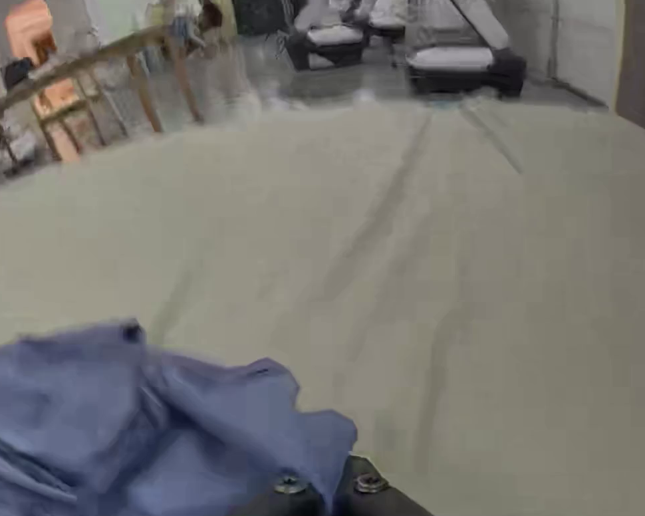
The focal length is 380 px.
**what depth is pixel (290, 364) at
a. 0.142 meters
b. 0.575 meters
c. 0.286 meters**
c. 0.286 meters

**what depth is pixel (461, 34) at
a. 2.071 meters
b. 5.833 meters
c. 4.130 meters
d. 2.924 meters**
c. 4.130 meters

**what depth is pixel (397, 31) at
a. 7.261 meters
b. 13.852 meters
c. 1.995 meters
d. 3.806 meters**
d. 3.806 meters

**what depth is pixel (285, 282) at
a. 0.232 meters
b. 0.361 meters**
b. 0.361 meters

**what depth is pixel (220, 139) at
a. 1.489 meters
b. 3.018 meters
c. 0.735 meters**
c. 0.735 meters

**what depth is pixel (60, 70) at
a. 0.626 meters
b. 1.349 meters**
b. 1.349 meters

